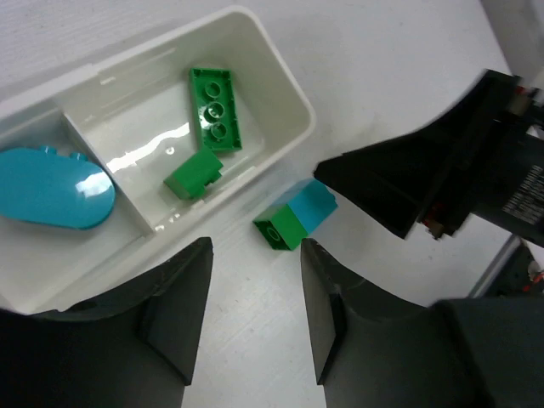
Horizontal alignment with the green lego near (212, 93) requires moving which way, left or right?
A) right
B) left
=> B
distance left right from fingers to the cyan-and-green brick near (295, 214)?
A) right by 1 inch
B) left by 1 inch
=> A
For the next grasp on the white tray near (117, 110), shift left or shift right?
A) right
B) left
=> B
How far forward until the jaws are level with the cyan-and-green brick near (295, 214), in inches? Round it.
=> 3 inches
